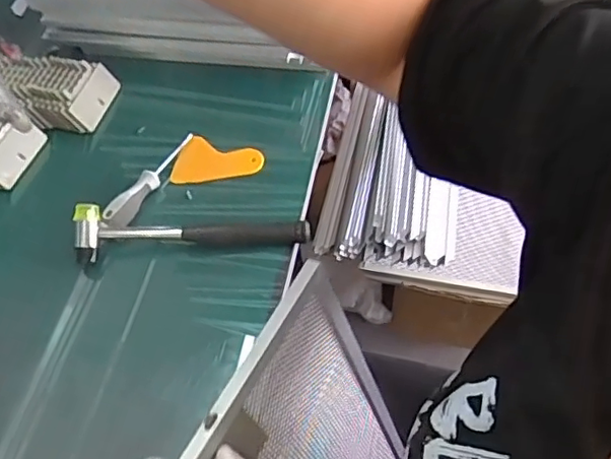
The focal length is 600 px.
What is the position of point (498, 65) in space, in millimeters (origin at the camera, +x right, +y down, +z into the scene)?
(100, -85, 312)

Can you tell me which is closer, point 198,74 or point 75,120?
point 75,120

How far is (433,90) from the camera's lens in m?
0.342

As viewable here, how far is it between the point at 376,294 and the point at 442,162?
38.17 inches

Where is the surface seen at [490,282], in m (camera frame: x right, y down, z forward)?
(0.296, 0.085, 0.959)

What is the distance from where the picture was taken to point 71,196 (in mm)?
964

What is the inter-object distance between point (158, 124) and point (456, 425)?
0.701 meters

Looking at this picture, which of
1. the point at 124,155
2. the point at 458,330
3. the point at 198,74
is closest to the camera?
the point at 198,74

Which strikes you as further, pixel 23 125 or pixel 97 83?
pixel 97 83

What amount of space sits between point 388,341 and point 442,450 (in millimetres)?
1055

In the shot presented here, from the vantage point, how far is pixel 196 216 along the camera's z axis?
105.4 cm

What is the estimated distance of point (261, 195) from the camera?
101.5 cm

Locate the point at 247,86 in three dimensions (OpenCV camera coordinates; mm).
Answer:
(-78, -191, 805)

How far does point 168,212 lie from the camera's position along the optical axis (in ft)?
3.396

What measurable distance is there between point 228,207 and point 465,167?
2.292 ft

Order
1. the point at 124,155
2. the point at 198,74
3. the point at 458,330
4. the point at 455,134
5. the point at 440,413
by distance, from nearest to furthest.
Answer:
the point at 440,413, the point at 455,134, the point at 198,74, the point at 124,155, the point at 458,330

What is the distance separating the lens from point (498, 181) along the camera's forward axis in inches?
15.07

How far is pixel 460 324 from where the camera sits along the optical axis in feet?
3.452

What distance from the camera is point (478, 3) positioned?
1.063 feet

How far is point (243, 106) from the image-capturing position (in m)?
0.831

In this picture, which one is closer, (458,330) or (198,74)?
(198,74)

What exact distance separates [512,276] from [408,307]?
9.19 inches

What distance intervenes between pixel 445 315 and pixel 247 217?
396mm
